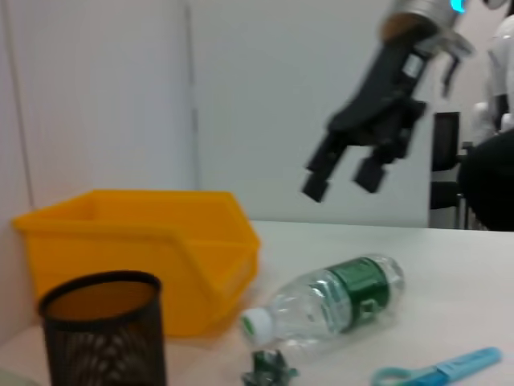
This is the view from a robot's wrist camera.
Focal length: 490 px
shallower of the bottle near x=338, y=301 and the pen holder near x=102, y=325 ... pen holder
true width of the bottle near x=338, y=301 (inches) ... 2.7
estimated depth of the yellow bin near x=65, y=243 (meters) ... 0.480
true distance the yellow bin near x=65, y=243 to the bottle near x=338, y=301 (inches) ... 10.5
